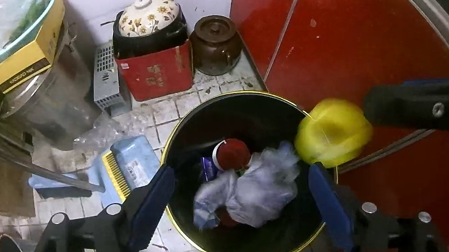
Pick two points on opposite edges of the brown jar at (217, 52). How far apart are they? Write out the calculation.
True span ≈ 25.2 cm
Edge pixels: (212, 15), (221, 75)
Span in the image = √((221 − 212)² + (75 − 15)²) = 61 px
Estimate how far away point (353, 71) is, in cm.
35.8
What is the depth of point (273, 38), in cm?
61.3
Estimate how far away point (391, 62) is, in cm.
26.9
